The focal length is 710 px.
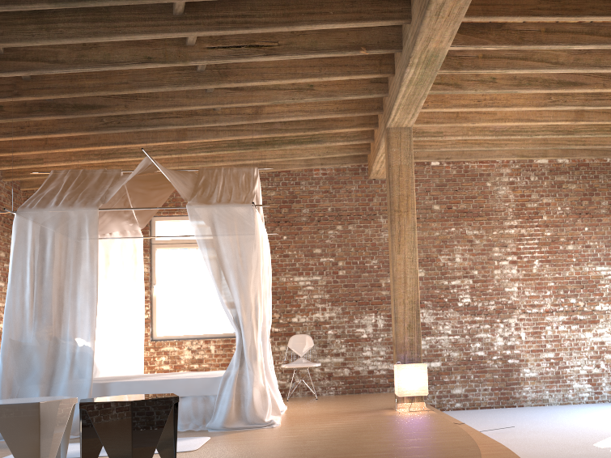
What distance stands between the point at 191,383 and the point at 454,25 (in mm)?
3913

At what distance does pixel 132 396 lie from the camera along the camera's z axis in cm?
436

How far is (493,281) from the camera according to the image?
10.3 metres

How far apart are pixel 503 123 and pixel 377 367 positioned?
3.85 m

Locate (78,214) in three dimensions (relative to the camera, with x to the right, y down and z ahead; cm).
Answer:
(-210, -12, 695)

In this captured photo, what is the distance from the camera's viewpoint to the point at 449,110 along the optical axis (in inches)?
327

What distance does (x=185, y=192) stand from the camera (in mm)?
7276

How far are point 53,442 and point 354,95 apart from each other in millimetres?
4769

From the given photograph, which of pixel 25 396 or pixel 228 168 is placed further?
pixel 228 168

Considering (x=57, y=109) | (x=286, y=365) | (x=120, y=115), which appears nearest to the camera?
(x=57, y=109)

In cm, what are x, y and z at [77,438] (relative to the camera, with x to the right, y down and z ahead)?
(-202, 187, 645)

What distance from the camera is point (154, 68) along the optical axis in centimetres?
714

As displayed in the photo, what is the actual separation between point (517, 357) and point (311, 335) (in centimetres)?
305

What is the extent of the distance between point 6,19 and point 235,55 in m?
1.80

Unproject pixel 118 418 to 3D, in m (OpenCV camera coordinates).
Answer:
(-1.01, 1.04, 3.94)

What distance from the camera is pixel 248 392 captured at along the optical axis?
6.62 metres

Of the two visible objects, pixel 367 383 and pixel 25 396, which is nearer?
pixel 25 396

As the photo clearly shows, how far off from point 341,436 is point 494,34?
3.84m

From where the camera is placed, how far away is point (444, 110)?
8.31 m

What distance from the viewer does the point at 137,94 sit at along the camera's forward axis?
7.71 metres

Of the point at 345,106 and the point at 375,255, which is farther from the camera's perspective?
the point at 375,255

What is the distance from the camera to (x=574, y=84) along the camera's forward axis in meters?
7.70

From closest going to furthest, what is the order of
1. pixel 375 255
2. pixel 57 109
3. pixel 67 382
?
1. pixel 67 382
2. pixel 57 109
3. pixel 375 255
